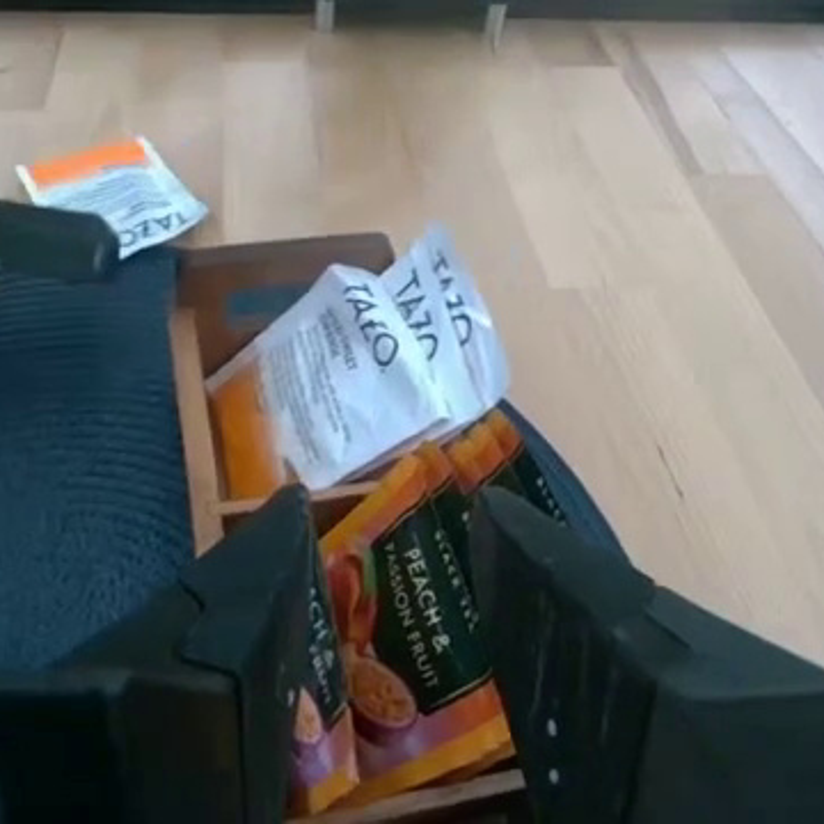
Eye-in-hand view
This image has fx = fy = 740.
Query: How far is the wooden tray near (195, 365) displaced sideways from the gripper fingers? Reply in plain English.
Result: To be in line with the wooden tray near (195, 365), the fingertips should slide 0.053 meters to the left.
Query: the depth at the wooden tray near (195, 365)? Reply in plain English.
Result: The depth of the wooden tray near (195, 365) is 0.231 meters.
